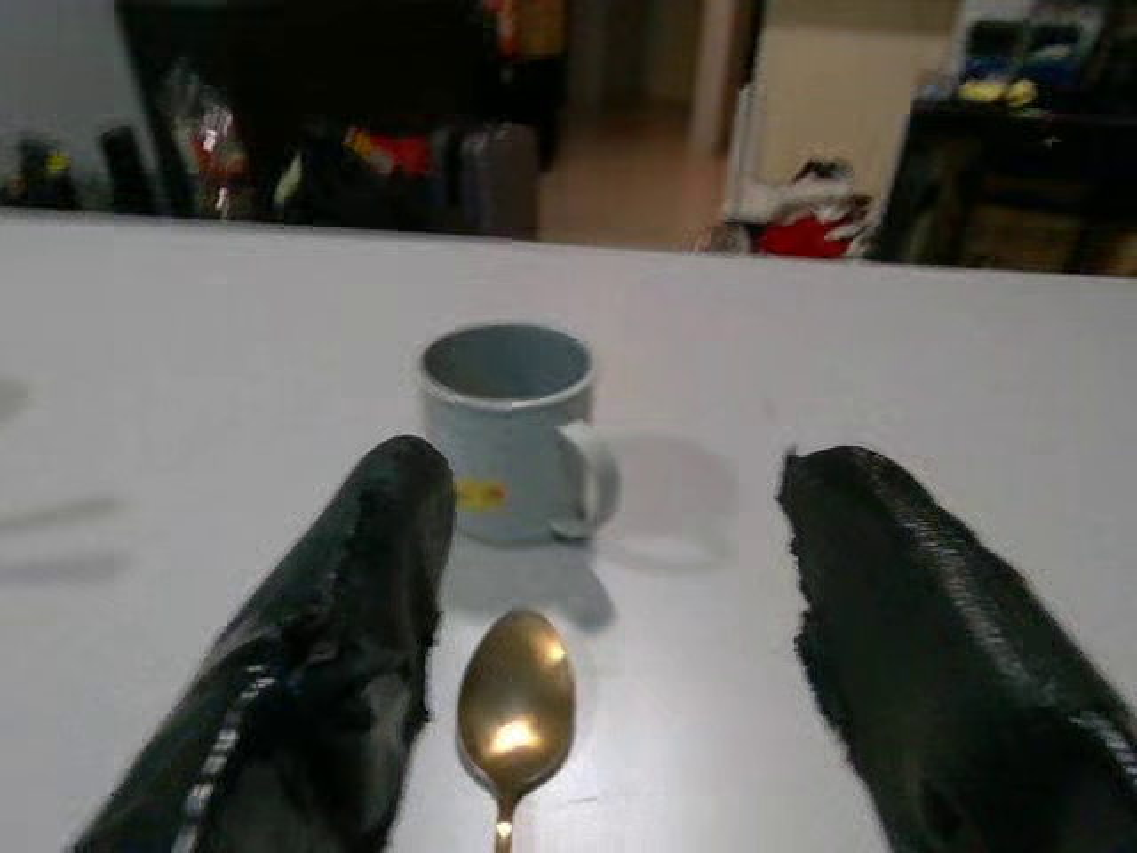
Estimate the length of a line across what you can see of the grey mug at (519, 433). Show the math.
Real size ≈ 10.3 cm
Opposite edges: (495, 325), (542, 537)
Size in pixels = √((542 − 495)² + (537 − 325)²) = 217 px
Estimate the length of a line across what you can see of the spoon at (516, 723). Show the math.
Real size ≈ 6.5 cm
Opposite edges: (516, 612), (516, 805)
Size in pixels = 805 − 612 = 193 px
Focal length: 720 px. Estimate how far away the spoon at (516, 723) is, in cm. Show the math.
Depth = focal length × real size / size in pixels = 720 × 6.5 / 193 = 24.2 cm
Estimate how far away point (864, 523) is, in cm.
7.9
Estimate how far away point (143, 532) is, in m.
0.334
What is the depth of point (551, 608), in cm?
30.0
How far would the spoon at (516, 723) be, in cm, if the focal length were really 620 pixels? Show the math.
Depth = focal length × real size / size in pixels = 620 × 6.5 / 193 = 20.9 cm
